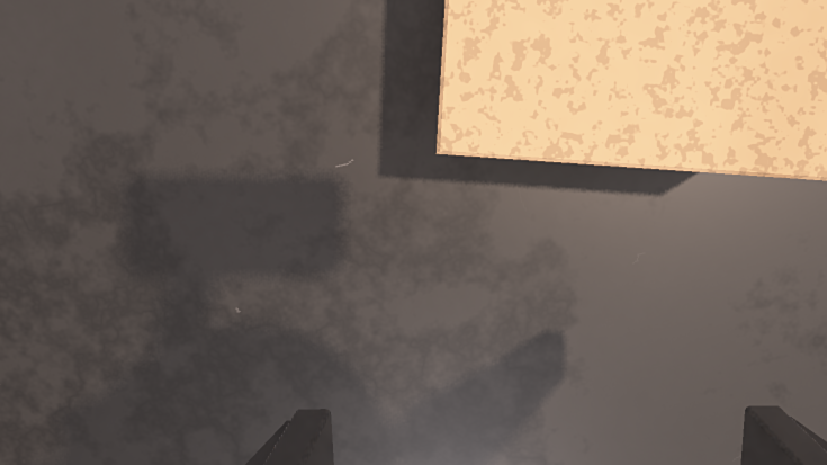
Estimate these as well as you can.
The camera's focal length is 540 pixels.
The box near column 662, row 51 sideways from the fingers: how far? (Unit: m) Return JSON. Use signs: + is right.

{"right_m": 0.026}

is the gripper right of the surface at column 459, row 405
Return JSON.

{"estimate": true}

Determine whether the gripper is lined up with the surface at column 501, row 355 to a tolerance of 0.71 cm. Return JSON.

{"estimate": false}

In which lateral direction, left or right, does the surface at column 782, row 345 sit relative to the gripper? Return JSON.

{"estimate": "right"}

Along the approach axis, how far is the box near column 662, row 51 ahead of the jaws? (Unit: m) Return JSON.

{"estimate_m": 0.018}

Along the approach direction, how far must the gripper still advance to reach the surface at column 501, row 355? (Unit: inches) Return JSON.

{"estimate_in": 3.1}

